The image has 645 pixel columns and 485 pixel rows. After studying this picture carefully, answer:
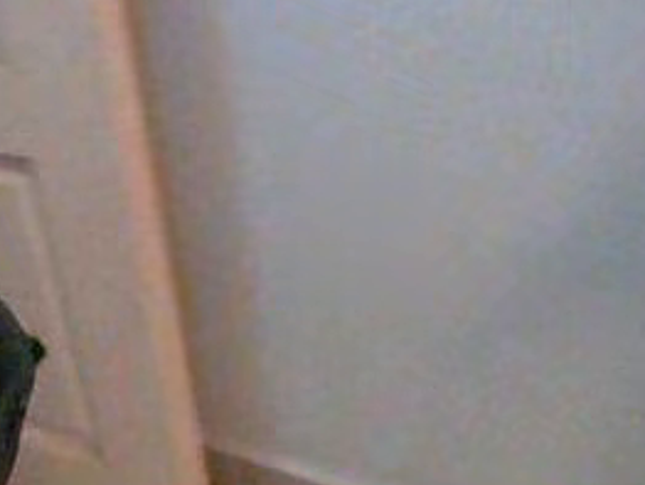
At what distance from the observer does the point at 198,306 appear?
95.4 centimetres

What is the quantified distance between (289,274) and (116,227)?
0.165 metres

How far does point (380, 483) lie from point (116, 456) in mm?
250

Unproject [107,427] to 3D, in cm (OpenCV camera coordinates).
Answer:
(-20.1, 17.2, 92.4)

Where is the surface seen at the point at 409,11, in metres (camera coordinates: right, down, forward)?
(0.061, -0.163, 0.712)

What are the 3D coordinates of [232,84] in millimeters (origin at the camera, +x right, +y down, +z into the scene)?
(-73, -128, 814)

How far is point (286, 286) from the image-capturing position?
0.887m

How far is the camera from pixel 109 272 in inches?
32.33

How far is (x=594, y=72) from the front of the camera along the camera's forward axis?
670 mm

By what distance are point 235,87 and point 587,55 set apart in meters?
0.285

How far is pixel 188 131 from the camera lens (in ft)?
2.817

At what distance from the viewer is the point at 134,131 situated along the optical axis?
0.754 metres

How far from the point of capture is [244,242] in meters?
0.886

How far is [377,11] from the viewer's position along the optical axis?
723 mm

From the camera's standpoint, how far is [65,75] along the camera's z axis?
742 mm

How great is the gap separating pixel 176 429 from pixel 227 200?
20.8 centimetres
